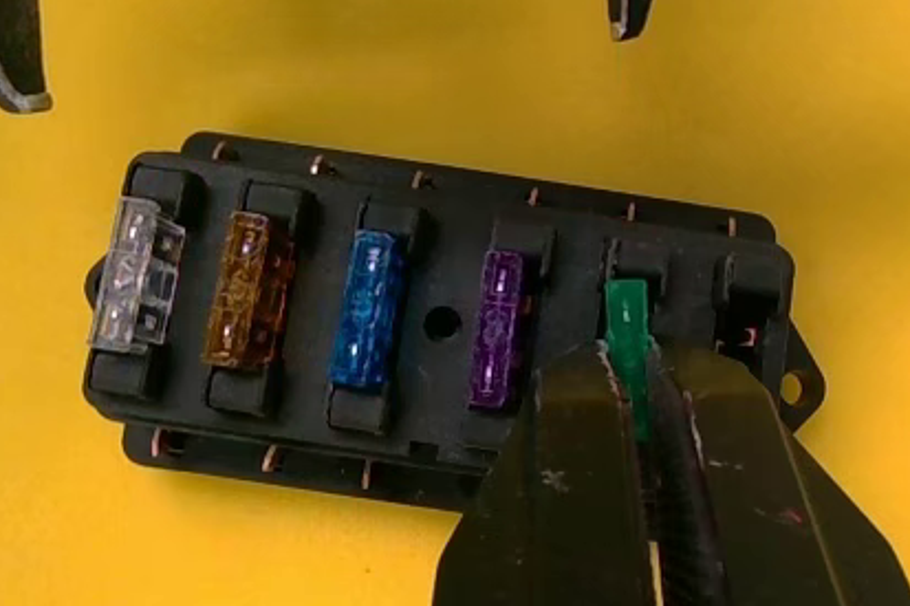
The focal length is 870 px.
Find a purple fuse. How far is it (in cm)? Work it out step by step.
Location: (503, 307)
Edge pixels: (490, 408), (510, 253)
Size in the image = sqrt((510 - 490)^2 + (408 - 253)^2) = 156 px
True size: about 2.1 cm
Depth = focal length * true size / size in the image = 870 * 2.1 / 156 = 11.7 cm
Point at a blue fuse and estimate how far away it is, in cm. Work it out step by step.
Location: (371, 300)
Edge pixels: (355, 388), (385, 232)
Size in the image = sqrt((385 - 355)^2 + (388 - 232)^2) = 159 px
True size: about 2.1 cm
Depth = focal length * true size / size in the image = 870 * 2.1 / 159 = 11.5 cm
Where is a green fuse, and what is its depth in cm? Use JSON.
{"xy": [626, 296], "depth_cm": 10.9}
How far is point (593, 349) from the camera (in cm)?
10.2
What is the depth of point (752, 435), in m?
0.073
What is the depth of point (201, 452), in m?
0.128
